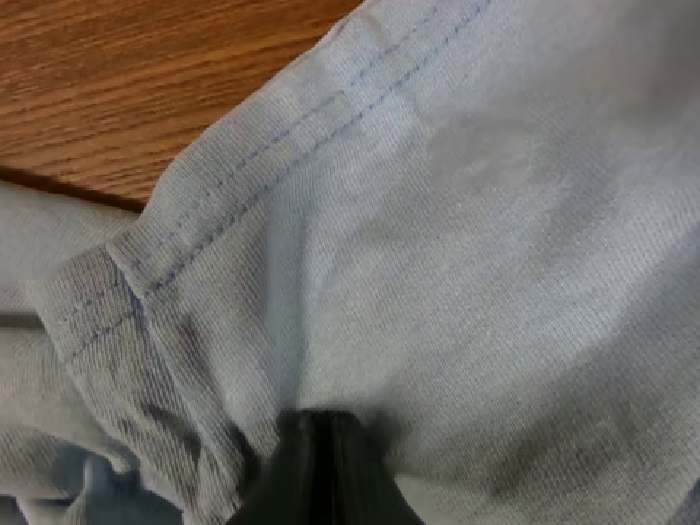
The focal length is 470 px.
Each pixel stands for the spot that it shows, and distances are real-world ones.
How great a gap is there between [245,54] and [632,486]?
0.120m

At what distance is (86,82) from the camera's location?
10.9 cm

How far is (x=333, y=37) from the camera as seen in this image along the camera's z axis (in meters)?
0.096

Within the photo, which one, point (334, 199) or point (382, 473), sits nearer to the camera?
point (382, 473)

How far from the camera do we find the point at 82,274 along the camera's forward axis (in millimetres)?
108

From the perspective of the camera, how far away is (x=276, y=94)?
98mm

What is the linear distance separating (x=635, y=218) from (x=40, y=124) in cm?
13.3

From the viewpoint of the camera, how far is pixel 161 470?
0.107 m

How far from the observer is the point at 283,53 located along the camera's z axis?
0.103 metres

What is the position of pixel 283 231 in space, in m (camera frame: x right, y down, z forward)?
(-0.014, -0.007, 0.102)

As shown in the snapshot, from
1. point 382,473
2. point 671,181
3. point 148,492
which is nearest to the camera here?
point 382,473

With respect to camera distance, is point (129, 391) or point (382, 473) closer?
point (382, 473)

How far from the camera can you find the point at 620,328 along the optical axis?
0.094 m

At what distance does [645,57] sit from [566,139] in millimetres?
19

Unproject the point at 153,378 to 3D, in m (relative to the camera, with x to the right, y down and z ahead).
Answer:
(-0.045, 0.027, 0.107)

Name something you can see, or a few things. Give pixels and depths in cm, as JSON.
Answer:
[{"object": "stitched hem", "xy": [261, 171], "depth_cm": 10.0}]

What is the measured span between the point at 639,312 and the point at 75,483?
13.4 centimetres

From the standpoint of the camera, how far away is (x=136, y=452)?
0.107m
